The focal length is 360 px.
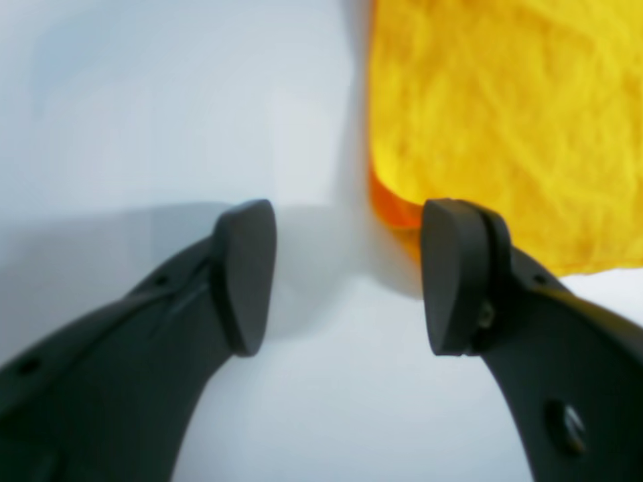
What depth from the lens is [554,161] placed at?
0.457 ft

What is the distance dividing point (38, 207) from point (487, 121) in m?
0.148

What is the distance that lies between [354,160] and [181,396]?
85mm

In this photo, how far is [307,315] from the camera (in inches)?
4.73

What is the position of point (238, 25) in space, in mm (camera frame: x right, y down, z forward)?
(-25, -67, 117)

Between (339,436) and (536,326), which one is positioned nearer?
(536,326)

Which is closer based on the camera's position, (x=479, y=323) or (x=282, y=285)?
(x=479, y=323)

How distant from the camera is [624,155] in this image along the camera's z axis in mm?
149

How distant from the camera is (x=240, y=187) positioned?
0.383 ft

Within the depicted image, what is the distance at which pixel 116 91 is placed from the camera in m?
0.111

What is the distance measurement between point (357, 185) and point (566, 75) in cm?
10.5

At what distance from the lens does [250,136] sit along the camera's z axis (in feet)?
0.386

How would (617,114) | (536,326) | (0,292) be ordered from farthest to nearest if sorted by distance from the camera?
(617,114) > (0,292) > (536,326)

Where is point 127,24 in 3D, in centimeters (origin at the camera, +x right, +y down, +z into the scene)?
(-5.6, -6.3, 11.2)

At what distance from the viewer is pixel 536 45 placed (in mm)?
138

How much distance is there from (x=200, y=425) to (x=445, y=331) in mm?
80

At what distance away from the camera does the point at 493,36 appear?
13.4cm

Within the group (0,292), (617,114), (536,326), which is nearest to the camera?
(536,326)

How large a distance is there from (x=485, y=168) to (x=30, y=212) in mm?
145

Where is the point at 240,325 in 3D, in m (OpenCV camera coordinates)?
(-0.019, 0.021, 0.090)

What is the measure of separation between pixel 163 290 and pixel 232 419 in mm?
60

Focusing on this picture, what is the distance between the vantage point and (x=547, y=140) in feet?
0.456
